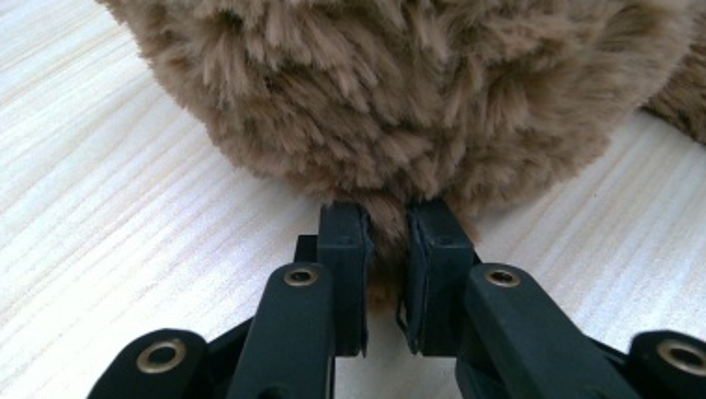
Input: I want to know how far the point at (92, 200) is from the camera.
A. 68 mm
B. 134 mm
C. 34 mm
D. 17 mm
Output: B
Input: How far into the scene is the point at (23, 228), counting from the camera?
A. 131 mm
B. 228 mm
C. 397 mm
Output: A
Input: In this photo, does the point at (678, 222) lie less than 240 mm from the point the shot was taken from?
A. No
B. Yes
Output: B
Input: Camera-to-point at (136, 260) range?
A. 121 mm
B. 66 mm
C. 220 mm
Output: A
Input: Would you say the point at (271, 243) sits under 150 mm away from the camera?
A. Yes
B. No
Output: A
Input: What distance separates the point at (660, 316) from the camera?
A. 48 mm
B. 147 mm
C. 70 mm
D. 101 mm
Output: D
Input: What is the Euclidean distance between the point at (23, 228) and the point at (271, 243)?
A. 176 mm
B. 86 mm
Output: B
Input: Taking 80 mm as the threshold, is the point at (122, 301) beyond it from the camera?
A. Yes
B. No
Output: A
